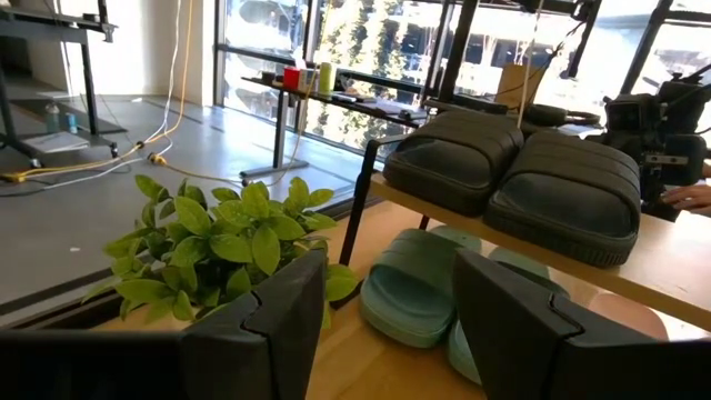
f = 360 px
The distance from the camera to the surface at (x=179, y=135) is 3.76 meters.
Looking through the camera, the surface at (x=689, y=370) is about 0.04 meters away.
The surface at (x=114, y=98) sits 4.40 meters from the camera.
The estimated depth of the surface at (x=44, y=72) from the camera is 3.85 meters.
